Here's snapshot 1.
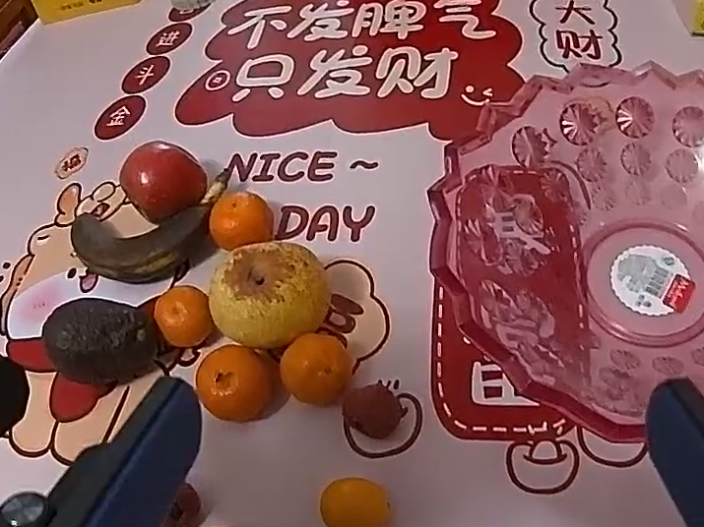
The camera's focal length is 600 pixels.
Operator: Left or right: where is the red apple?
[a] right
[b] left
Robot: [b]
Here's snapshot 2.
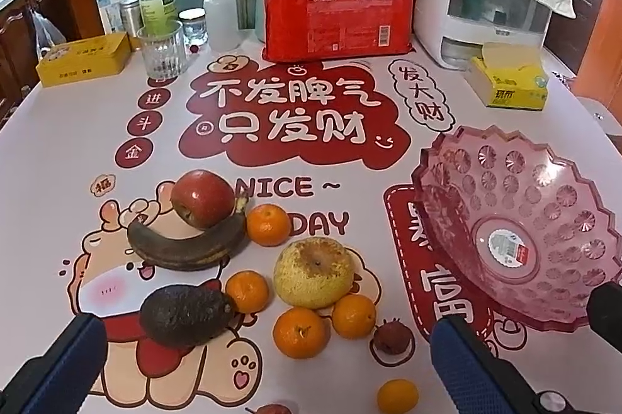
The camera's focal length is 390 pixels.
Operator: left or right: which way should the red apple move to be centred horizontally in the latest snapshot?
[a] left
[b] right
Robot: [b]
